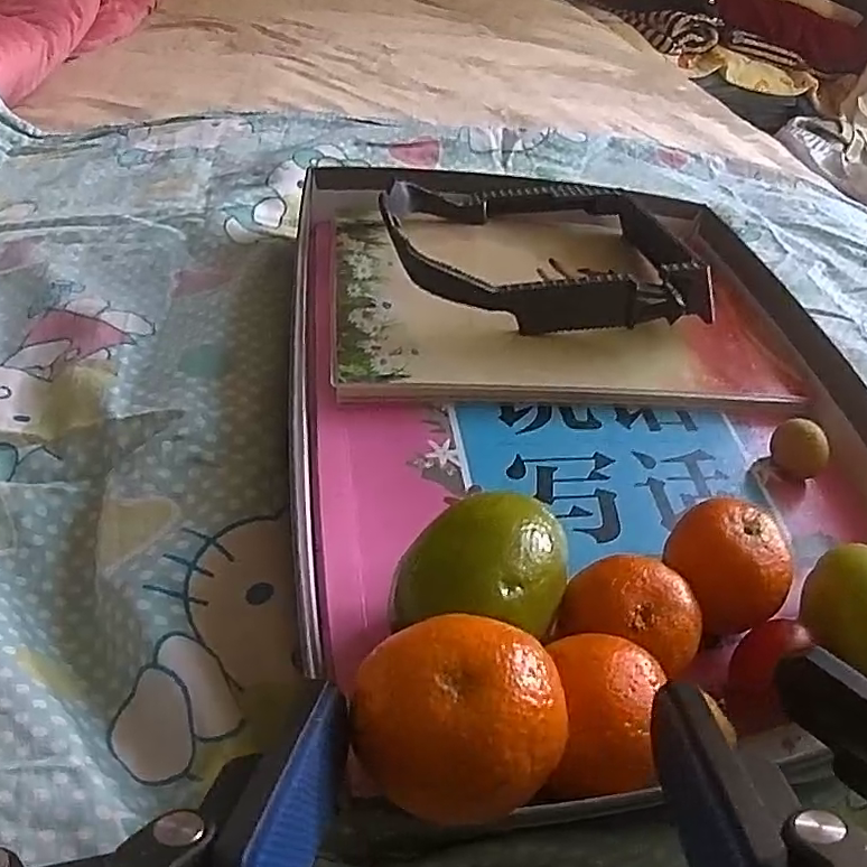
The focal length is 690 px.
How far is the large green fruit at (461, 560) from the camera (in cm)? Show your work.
Actual size ~ 4.0 cm
Edges: (402, 557), (568, 567)
Apparent size = sqrt((568 - 402)**2 + (567 - 557)**2) = 166 px
Depth = focal length * actual size / apparent size = 690 * 4.0 / 166 = 16.6 cm
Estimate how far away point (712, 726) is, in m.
0.096
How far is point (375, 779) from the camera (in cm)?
11.1
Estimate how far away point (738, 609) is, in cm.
18.5
